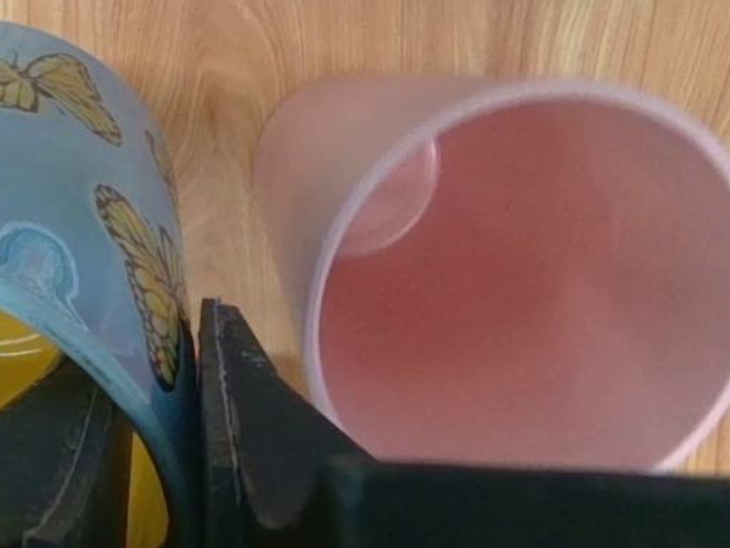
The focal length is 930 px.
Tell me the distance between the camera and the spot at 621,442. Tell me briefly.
Around 20.3 cm.

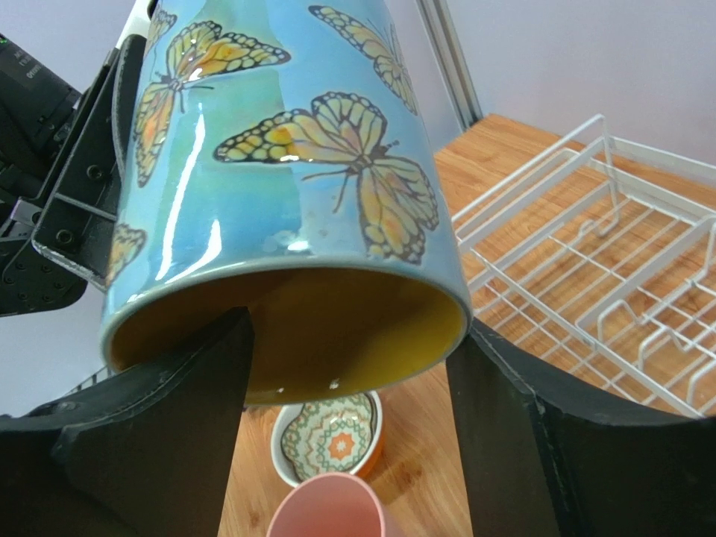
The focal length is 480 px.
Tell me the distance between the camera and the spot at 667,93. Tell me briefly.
Around 48.7 cm.

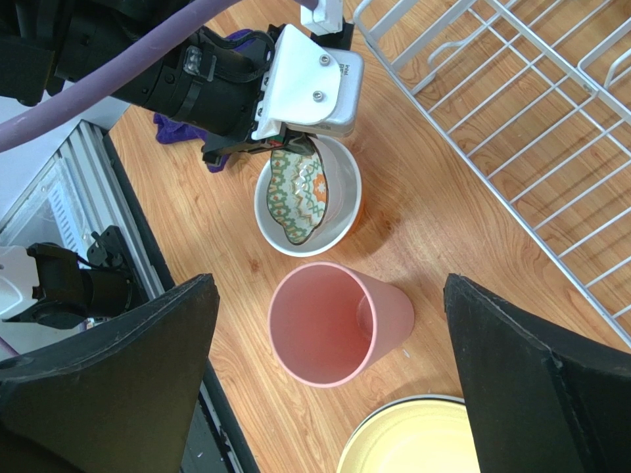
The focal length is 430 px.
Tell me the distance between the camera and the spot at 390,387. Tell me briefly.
Around 39.6 cm.

